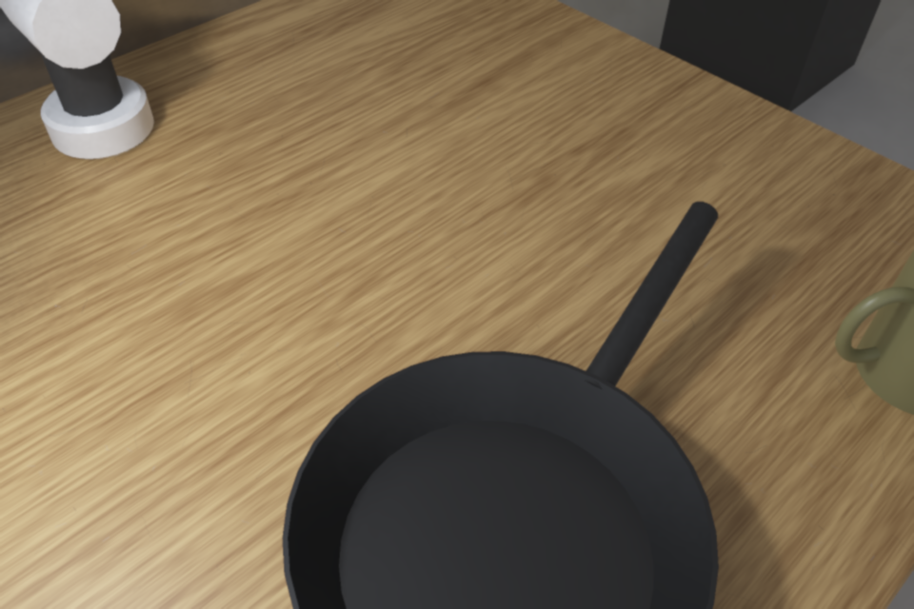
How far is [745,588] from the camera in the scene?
0.475 m

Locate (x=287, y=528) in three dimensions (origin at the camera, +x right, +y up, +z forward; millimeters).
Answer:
(-94, -124, 448)

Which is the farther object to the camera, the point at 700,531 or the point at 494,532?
the point at 494,532

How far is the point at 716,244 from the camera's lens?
67.2 cm

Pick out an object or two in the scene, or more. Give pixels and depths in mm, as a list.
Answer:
- mug (884, 341): 550 mm

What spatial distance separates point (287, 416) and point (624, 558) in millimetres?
238

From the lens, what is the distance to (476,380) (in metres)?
0.538

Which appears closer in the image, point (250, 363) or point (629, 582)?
point (629, 582)

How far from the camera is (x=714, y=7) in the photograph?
2175mm

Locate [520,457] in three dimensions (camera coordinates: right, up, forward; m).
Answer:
(0.041, -0.099, 0.528)

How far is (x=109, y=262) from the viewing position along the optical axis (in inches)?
25.62

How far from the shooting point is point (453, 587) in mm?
469

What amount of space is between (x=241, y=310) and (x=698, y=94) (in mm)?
504

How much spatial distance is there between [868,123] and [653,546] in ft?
6.720

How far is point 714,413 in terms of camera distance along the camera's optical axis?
21.96 inches

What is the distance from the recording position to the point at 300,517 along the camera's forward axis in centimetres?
46.1

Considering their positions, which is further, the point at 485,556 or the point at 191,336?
the point at 191,336

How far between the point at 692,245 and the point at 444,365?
19.8 cm
